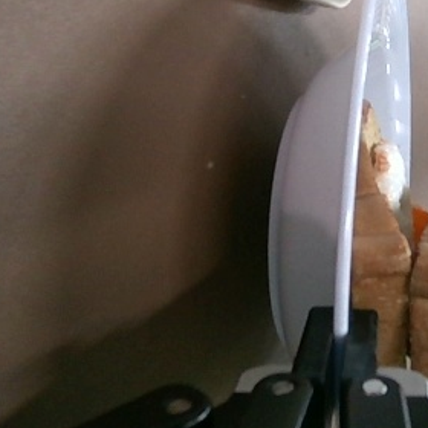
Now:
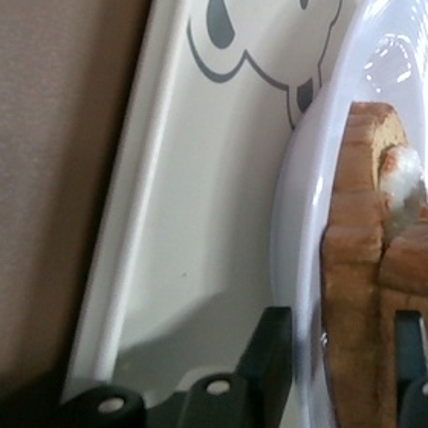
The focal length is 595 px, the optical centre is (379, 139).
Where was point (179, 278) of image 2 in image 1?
out of view
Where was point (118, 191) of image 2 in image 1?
out of view
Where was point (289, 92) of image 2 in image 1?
out of view
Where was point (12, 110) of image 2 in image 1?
out of view
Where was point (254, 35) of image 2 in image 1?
out of view
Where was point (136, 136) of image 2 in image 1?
out of view
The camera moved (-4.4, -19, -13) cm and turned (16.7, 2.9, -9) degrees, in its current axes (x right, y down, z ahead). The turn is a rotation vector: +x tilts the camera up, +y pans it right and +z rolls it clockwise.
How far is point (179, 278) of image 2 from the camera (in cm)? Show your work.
Match in image 1: out of view, so can't triangulate
Depth by eye ~ 16.2 cm
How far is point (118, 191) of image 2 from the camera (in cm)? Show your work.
Match in image 1: out of view, so can't triangulate
Depth by eye ~ 13.2 cm
